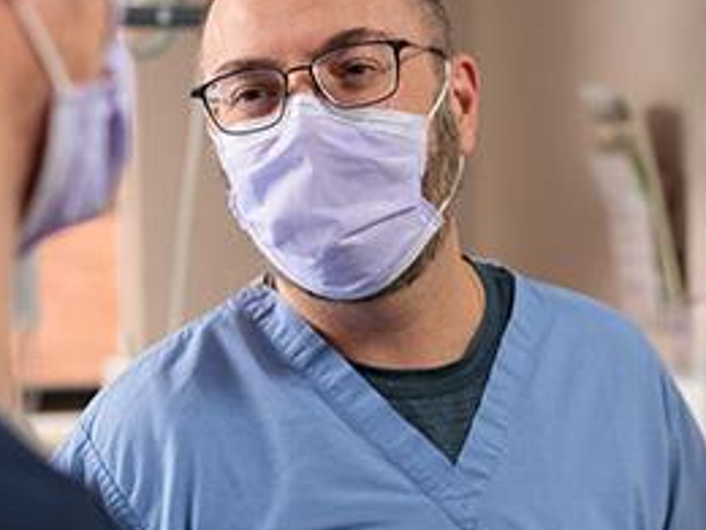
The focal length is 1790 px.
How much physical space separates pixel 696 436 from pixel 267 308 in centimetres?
38

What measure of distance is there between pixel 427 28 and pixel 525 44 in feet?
8.44

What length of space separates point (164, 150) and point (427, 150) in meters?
2.10

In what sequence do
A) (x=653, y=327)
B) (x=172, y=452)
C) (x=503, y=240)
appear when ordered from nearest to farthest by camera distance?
(x=172, y=452) → (x=653, y=327) → (x=503, y=240)

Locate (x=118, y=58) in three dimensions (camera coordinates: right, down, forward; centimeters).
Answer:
(-10, -9, 80)

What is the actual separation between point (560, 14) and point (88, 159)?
3.11m

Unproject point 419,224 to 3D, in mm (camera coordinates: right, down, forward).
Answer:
(52, -32, 1408)

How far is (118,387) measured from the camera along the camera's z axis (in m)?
1.40

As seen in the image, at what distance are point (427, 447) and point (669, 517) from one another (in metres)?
0.24

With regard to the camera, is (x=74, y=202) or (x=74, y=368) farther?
(x=74, y=368)

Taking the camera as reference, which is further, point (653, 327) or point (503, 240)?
point (503, 240)

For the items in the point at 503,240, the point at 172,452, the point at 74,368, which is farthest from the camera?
the point at 74,368

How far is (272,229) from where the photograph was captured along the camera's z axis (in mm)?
1389

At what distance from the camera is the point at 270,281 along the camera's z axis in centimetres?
150

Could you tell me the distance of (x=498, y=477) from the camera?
1.36 m

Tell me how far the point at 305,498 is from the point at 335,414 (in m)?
0.07

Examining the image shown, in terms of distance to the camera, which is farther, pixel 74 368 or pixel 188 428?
pixel 74 368

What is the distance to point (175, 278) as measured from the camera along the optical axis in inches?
131

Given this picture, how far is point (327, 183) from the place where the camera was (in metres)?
1.39

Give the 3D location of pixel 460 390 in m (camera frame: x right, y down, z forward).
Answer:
(0.08, 0.10, 1.40)

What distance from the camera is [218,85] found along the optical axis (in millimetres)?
1435

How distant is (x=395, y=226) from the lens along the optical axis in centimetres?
139

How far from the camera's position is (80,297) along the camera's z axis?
6.08m
